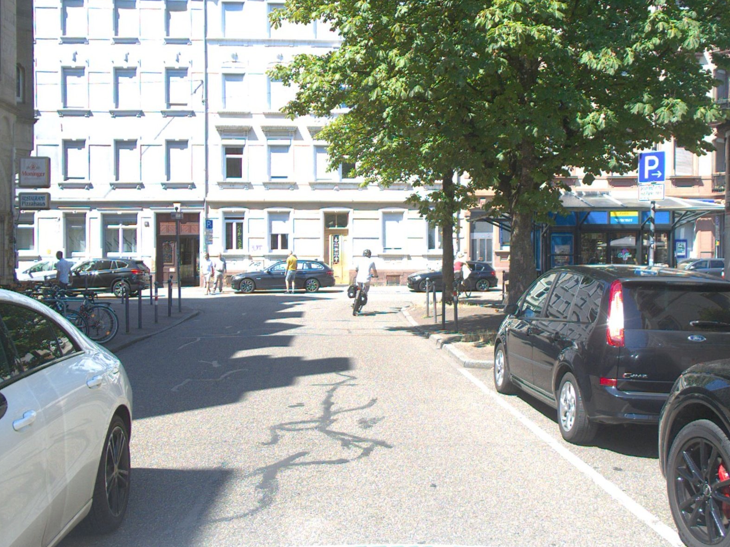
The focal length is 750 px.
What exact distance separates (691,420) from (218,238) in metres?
36.2

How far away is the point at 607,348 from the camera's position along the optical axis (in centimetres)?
639

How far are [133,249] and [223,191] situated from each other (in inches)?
224

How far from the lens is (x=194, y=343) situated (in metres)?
14.8

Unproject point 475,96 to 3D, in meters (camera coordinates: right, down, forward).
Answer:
(2.22, -3.40, 15.02)

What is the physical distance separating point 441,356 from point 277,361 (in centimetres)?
288

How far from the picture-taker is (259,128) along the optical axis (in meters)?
39.2

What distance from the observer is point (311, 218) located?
39464 mm

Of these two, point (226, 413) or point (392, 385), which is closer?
point (226, 413)

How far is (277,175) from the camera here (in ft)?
130

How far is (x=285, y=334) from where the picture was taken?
1613 centimetres

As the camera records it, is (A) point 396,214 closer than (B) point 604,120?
No

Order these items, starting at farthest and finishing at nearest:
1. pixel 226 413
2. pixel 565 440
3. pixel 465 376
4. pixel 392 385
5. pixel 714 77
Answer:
pixel 714 77 → pixel 465 376 → pixel 392 385 → pixel 226 413 → pixel 565 440

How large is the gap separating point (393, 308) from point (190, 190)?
18655 mm

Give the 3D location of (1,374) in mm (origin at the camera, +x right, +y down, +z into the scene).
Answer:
(-1557, 412, 3214)

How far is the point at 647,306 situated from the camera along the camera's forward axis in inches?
251

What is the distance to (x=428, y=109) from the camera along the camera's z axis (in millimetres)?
16492

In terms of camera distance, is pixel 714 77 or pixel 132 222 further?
pixel 132 222

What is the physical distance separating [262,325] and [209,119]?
2317 cm

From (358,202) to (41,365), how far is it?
36.3 metres

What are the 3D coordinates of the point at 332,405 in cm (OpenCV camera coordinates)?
(-36, 139, 826)

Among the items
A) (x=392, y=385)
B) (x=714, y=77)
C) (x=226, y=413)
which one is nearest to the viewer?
(x=226, y=413)

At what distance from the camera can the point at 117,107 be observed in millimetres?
38985
